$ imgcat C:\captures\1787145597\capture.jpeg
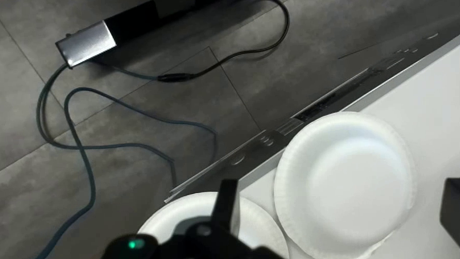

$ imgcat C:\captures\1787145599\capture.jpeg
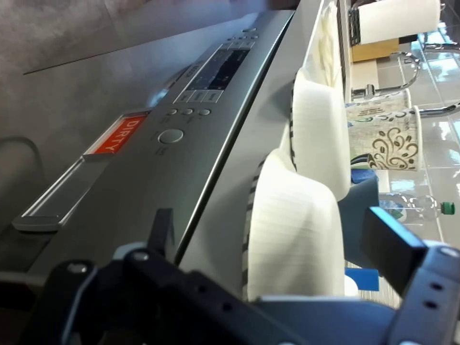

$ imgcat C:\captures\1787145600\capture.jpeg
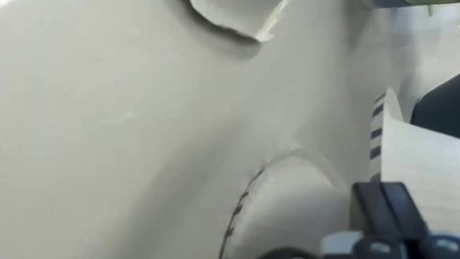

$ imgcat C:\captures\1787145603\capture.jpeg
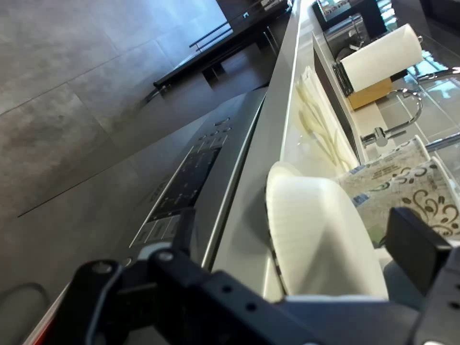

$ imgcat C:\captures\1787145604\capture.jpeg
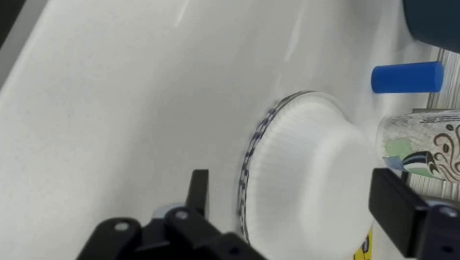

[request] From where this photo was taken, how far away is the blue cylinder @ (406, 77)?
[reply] 355 millimeters
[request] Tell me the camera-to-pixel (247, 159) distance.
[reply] 247 millimeters
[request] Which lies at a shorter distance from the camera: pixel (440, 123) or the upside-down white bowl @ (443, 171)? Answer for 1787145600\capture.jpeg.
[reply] the upside-down white bowl @ (443, 171)
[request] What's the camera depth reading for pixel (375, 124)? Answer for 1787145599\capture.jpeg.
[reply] 477 millimeters
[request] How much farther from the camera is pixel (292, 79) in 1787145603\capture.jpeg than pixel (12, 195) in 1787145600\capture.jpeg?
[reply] 329 millimeters
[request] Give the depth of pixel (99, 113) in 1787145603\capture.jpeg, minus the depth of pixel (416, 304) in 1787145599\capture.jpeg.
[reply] 1222 millimeters
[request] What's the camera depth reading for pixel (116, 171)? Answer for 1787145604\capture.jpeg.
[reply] 177 millimeters
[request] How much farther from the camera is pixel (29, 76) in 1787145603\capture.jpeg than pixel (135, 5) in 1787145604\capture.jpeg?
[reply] 915 millimeters
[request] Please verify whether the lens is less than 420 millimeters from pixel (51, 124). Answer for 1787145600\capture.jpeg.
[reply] yes
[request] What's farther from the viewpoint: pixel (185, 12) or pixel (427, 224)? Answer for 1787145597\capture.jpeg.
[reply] pixel (185, 12)
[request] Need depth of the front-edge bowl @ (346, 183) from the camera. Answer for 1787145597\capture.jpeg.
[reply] 332 millimeters
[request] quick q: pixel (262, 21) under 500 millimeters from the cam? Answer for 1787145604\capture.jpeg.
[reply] yes
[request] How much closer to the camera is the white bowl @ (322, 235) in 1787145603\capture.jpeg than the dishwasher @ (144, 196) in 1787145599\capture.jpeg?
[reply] 38 millimeters
